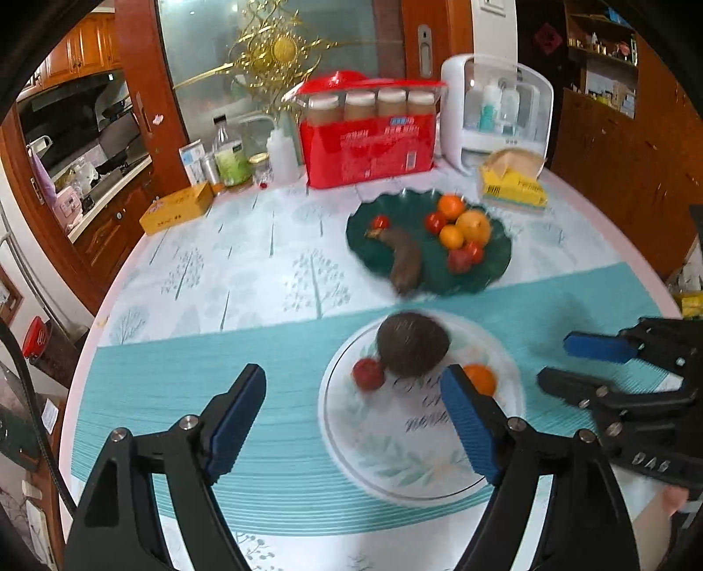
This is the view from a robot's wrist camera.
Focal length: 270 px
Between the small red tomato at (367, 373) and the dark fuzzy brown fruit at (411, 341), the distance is 48 mm.
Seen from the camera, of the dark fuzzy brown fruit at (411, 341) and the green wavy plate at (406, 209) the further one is the green wavy plate.
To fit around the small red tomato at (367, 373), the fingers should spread 29 mm.
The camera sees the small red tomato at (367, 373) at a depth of 233 mm.
